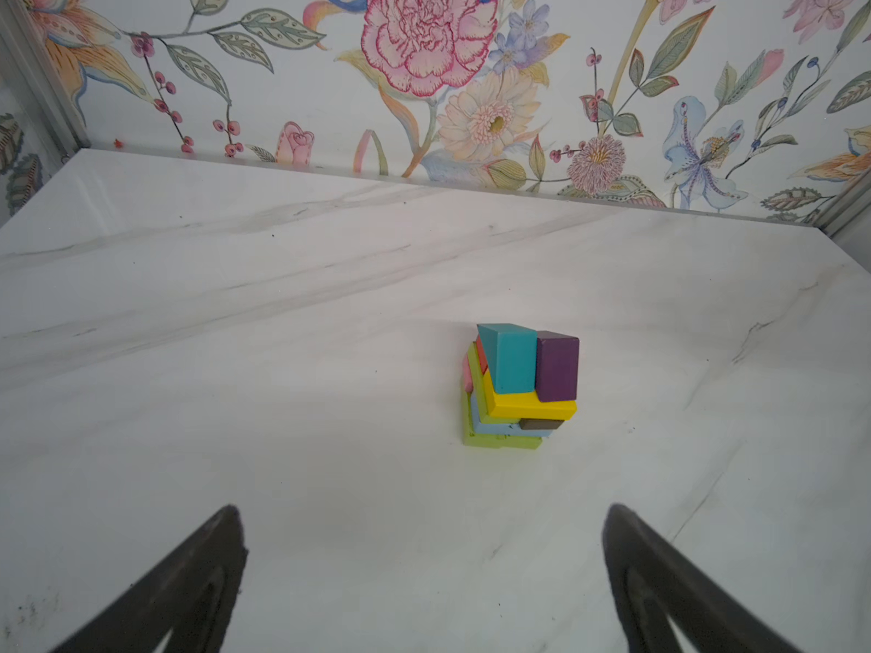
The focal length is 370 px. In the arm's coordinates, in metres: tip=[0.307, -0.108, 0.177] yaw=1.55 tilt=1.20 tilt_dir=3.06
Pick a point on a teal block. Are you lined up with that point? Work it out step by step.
Teal block: at (508, 342)
Going straight down, the gripper lands at: (376, 611)
Offset right in the image ≈ 0.073 m
Offset up in the image ≈ 0.132 m
Image right, in the arm's axes = (cos(yaw), sin(yaw)) = (cos(1.55), sin(1.55)) = (0.021, 1.000)
Image up, in the arm's axes = (-sin(yaw), cos(yaw)) = (-1.000, 0.021)
Move = offset right × image right + offset up × image up = 0.073 × (0.021, 1.000) + 0.132 × (-1.000, 0.021) = (-0.130, 0.076) m
Goal = tip + move = (0.307, -0.108) + (-0.130, 0.076) = (0.177, -0.032) m
Length of the move = √((-0.130)² + 0.076²) = 0.151 m
Lined up (within 0.02 m)? 0.151 ≥ 0.02, so no
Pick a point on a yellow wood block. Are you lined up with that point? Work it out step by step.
Yellow wood block: at (522, 406)
Going straight down, the gripper lands at: (376, 611)
Offset right in the image ≈ 0.088 m
Offset up in the image ≈ 0.101 m
Image right, in the arm's axes = (cos(yaw), sin(yaw)) = (cos(1.55), sin(1.55)) = (0.021, 1.000)
Image up, in the arm's axes = (-sin(yaw), cos(yaw)) = (-1.000, 0.021)
Move = offset right × image right + offset up × image up = 0.088 × (0.021, 1.000) + 0.101 × (-1.000, 0.021) = (-0.099, 0.090) m
Goal = tip + move = (0.307, -0.108) + (-0.099, 0.090) = (0.208, -0.018) m
Length of the move = √((-0.099)² + 0.090²) = 0.134 m
Lined up (within 0.02 m)? 0.134 ≥ 0.02, so no
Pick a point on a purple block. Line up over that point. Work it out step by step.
Purple block: at (559, 347)
Going straight down, the gripper lands at: (376, 611)
Offset right in the image ≈ 0.109 m
Offset up in the image ≈ 0.130 m
Image right, in the arm's axes = (cos(yaw), sin(yaw)) = (cos(1.55), sin(1.55)) = (0.021, 1.000)
Image up, in the arm's axes = (-sin(yaw), cos(yaw)) = (-1.000, 0.021)
Move = offset right × image right + offset up × image up = 0.109 × (0.021, 1.000) + 0.130 × (-1.000, 0.021) = (-0.128, 0.112) m
Goal = tip + move = (0.307, -0.108) + (-0.128, 0.112) = (0.179, 0.004) m
Length of the move = √((-0.128)² + 0.112²) = 0.170 m
Lined up before moving (within 0.02 m)? 0.170 ≥ 0.02, so no
